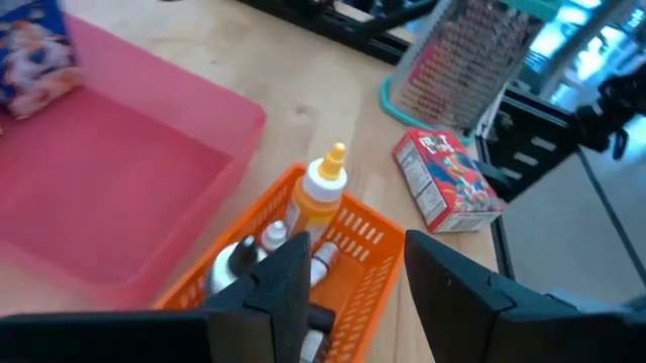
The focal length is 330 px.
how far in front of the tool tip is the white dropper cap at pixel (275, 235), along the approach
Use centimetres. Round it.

Around 11 centimetres to go.

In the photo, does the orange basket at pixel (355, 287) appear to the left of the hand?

No

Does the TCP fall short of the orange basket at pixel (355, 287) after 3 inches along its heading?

Yes

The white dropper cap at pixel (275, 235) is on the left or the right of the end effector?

Left for the white dropper cap at pixel (275, 235).

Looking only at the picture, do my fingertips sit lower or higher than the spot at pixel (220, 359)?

In the picture, the fingertips appear higher than the spot at pixel (220, 359).

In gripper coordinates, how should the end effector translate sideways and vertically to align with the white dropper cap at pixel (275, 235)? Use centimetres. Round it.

It's 5 centimetres to the left and 6 centimetres down.

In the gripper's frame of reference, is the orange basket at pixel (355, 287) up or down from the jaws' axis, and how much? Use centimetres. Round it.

The up/down move of the end effector in its own frame that lines it up with the orange basket at pixel (355, 287) is 12 centimetres down.

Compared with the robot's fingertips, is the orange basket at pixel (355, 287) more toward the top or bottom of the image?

The orange basket at pixel (355, 287) is closer to the bottom edge than the robot's fingertips.

